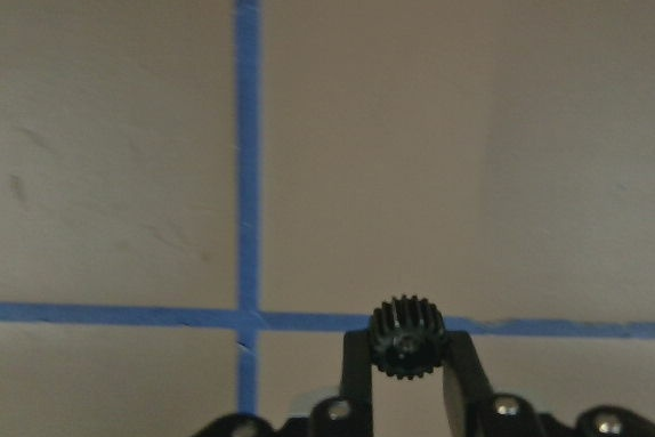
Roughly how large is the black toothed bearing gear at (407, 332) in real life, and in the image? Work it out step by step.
Physical size ≈ 2.2 cm
Opposite edges: (403, 295), (412, 378)
Size in pixels = √((412 - 403)² + (378 - 295)²) = 83 px
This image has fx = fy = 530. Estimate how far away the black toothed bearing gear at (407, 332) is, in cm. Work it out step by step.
Distance = focal length × physical size / size in pixels = 530 × 2.2 / 83 = 14.0 cm
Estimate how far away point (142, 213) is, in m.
0.229
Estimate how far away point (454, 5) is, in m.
0.216
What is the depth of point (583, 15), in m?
0.223
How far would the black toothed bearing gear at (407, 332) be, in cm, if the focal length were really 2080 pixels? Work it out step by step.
Distance = focal length × physical size / size in pixels = 2080 × 2.2 / 83 = 55.1 cm
